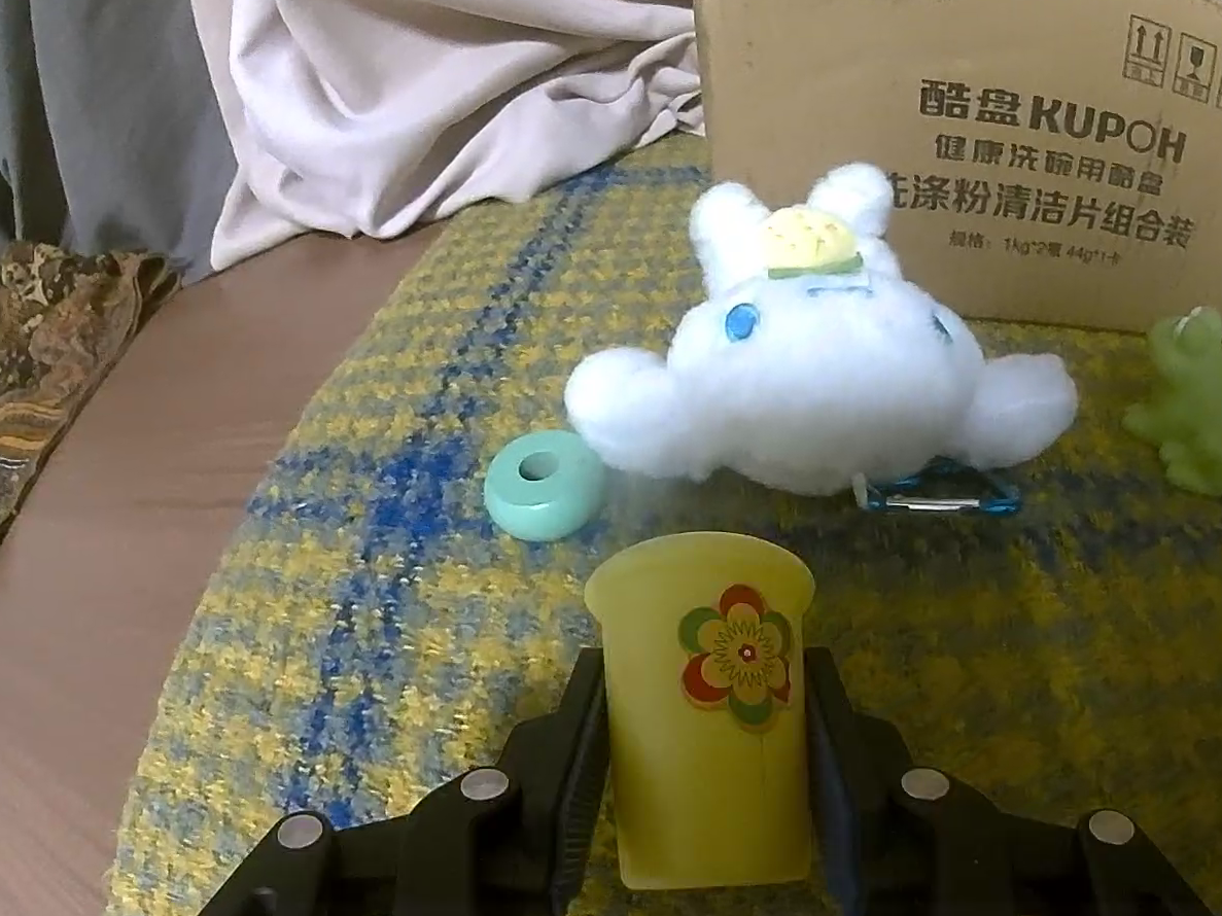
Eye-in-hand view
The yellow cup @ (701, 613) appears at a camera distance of 9.8cm.
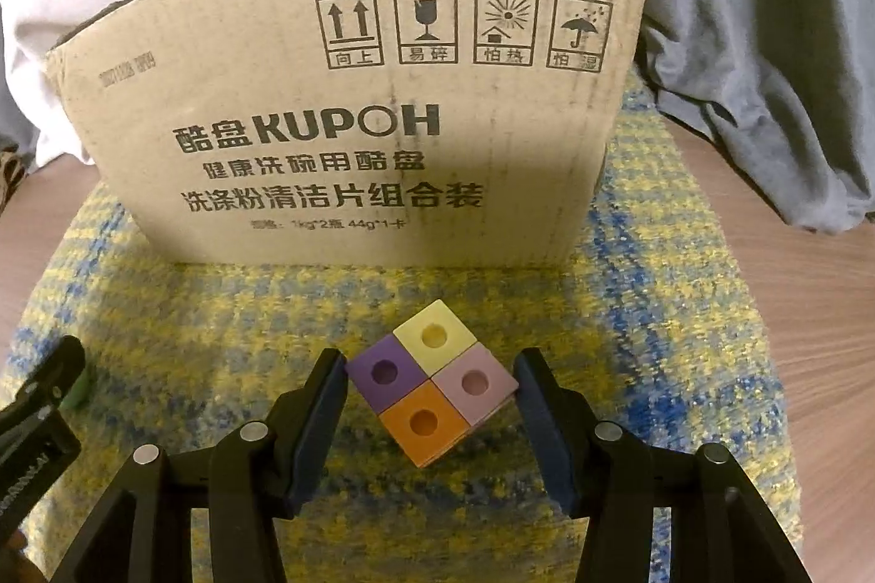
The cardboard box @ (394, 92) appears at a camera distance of 11.0cm.
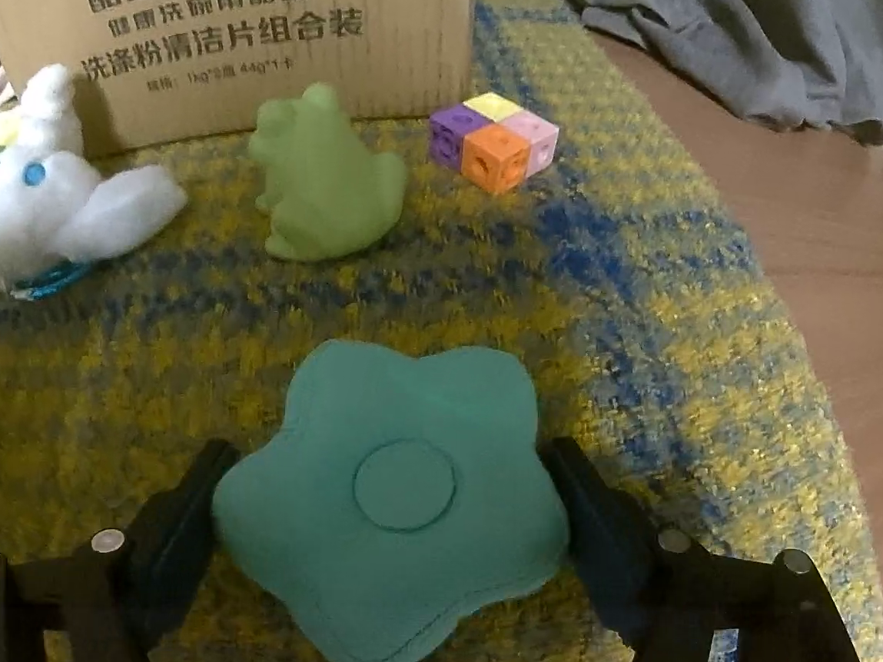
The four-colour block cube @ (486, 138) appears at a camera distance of 17.3cm.
